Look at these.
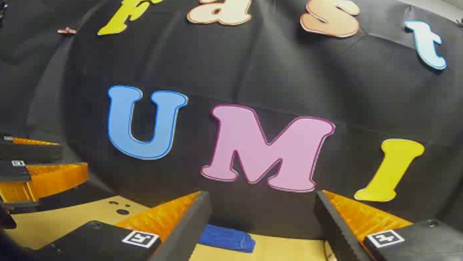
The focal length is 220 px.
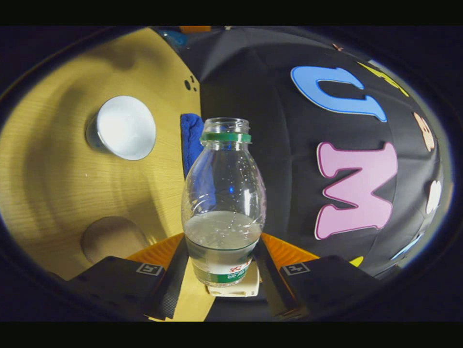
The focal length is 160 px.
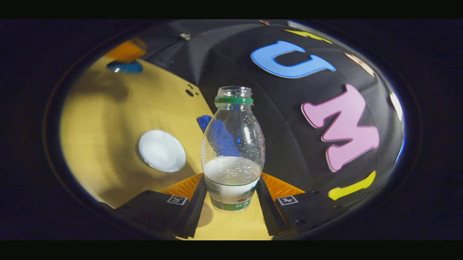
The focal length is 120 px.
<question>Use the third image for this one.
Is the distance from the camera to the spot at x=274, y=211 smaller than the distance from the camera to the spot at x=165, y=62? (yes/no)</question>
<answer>Yes.</answer>
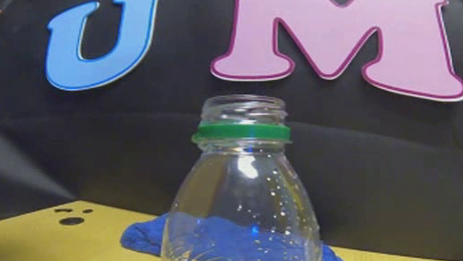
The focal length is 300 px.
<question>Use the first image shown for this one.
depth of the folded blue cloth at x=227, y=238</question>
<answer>775 millimeters.</answer>
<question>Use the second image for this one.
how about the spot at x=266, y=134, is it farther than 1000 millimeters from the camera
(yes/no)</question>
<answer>No.</answer>
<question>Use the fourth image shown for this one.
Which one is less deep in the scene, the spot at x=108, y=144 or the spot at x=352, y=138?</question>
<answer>The spot at x=352, y=138.</answer>
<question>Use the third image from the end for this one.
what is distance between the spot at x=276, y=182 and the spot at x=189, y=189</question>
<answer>406 millimeters.</answer>
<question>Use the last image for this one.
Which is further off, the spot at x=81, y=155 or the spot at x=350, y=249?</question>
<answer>The spot at x=81, y=155.</answer>
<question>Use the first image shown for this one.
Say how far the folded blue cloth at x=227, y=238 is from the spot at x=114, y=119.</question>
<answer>693 millimeters.</answer>
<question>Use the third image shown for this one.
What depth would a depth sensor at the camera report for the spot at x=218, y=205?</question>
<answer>120 millimeters.</answer>
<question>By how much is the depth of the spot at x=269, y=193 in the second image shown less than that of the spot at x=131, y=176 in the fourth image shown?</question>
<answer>76 millimeters.</answer>
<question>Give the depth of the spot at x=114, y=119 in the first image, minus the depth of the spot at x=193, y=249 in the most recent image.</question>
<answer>634 millimeters.</answer>
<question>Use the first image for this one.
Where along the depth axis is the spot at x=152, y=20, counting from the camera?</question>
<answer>728 millimeters.</answer>
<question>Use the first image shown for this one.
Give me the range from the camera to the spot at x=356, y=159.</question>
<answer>674 millimeters.</answer>
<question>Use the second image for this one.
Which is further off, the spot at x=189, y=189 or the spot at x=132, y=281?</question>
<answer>The spot at x=189, y=189.</answer>
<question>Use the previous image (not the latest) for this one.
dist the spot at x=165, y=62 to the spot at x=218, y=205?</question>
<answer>681 millimeters.</answer>
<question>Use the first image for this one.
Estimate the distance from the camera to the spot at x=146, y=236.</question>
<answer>85 millimeters.</answer>
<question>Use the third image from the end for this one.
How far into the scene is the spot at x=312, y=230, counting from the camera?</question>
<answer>456 millimeters.</answer>
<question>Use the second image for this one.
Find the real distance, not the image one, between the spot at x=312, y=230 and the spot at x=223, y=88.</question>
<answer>645 millimeters.</answer>
